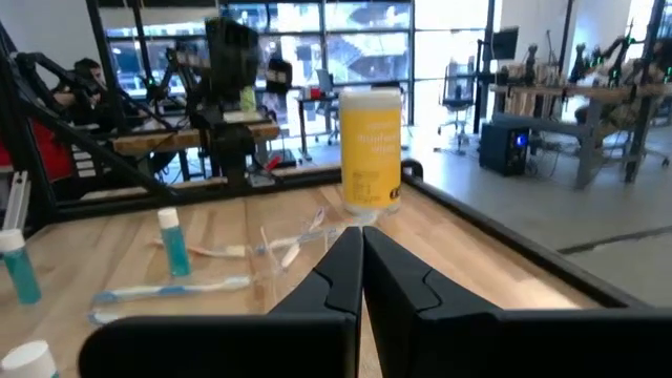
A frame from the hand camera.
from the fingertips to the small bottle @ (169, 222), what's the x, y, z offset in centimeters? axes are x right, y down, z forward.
-21.6, 2.7, 31.7
